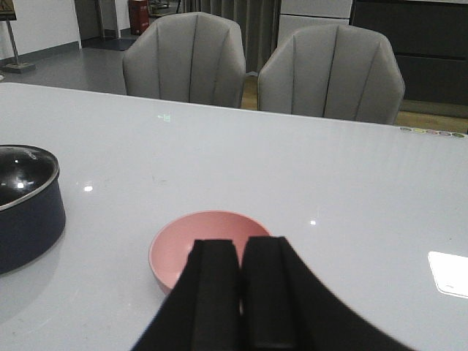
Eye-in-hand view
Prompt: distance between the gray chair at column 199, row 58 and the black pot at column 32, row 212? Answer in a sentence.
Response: Going straight from the gray chair at column 199, row 58 to the black pot at column 32, row 212 covers 41.3 inches.

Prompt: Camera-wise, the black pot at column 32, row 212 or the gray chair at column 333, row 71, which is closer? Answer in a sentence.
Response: Comparing the black pot at column 32, row 212 and the gray chair at column 333, row 71, the smaller distance from the camera belongs to the black pot.

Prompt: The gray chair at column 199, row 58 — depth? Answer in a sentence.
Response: Judging by eye, the gray chair at column 199, row 58 is 53.1 inches from the camera.

